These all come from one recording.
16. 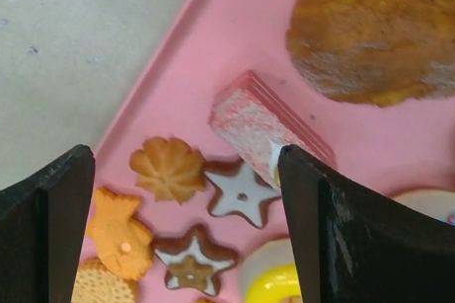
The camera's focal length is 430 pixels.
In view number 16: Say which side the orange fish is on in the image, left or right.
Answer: left
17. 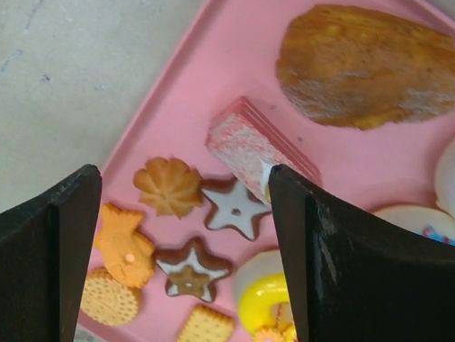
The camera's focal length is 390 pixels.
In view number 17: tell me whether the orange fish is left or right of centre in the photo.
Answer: left
